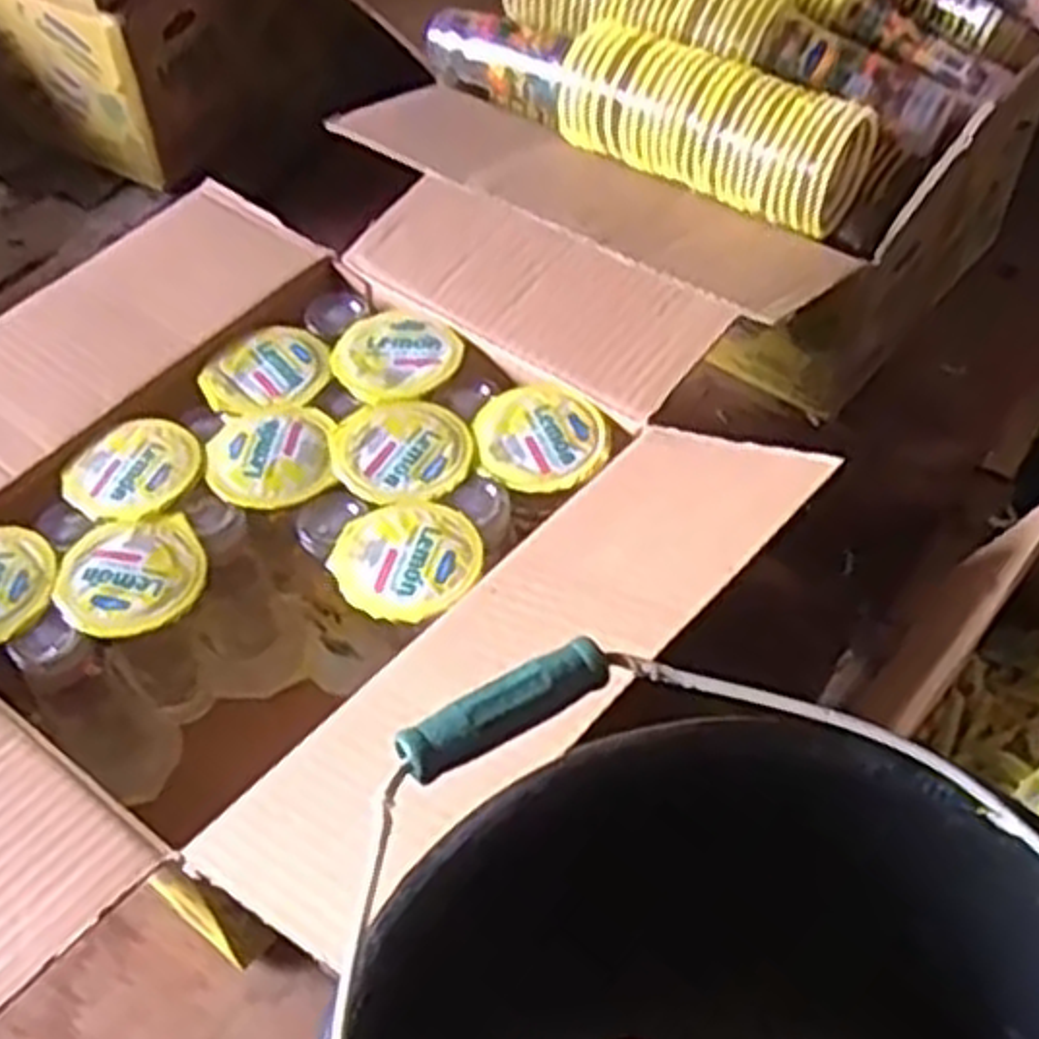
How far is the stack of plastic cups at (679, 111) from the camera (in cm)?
75.0
